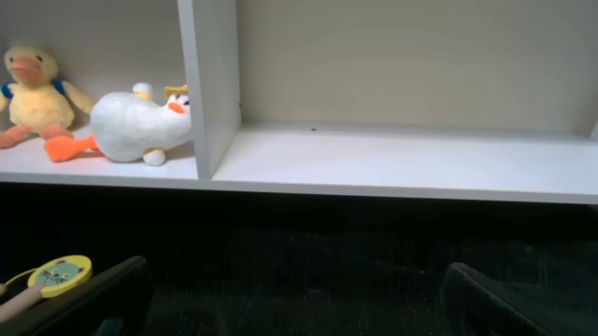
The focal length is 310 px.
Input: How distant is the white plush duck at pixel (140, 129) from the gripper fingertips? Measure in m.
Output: 0.287
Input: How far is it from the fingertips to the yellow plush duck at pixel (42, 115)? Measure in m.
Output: 0.436
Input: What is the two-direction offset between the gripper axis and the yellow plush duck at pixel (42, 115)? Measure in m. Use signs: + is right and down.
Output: [-0.324, 0.045]
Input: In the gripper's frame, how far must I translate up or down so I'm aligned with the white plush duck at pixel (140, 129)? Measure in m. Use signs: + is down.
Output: 0.040
